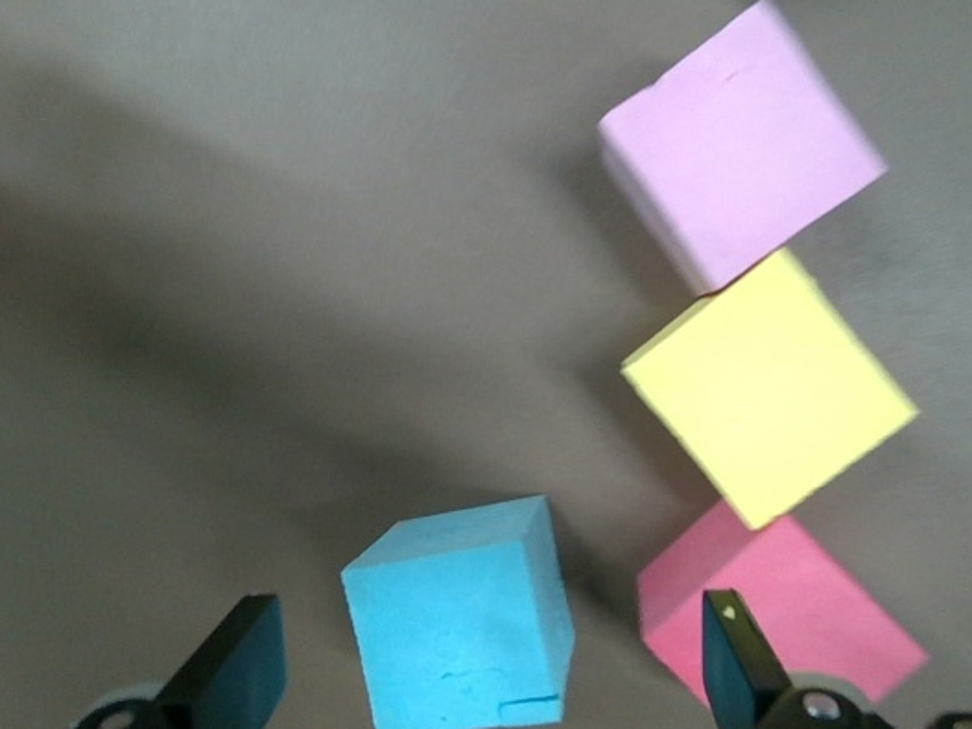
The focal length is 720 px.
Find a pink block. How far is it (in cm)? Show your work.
Position in the image: (740, 146)
Opposite edges: (675, 65), (794, 234)
Size in pixels = sqrt((794 - 675)^2 + (234 - 65)^2) = 207 px
Physical size: about 6.1 cm
Distance = focal length * physical size / size in pixels = 720 * 6.1 / 207 = 21.2 cm
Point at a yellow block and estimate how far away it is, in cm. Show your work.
Position in the image: (760, 377)
Opposite edges: (690, 451), (847, 326)
Size in pixels = sqrt((847 - 690)^2 + (451 - 326)^2) = 201 px
Physical size: about 5.9 cm
Distance = focal length * physical size / size in pixels = 720 * 5.9 / 201 = 21.1 cm
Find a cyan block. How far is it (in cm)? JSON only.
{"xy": [456, 597], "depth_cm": 22.0}
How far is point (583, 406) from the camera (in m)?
0.275
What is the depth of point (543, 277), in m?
0.275
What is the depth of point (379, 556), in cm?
23.6
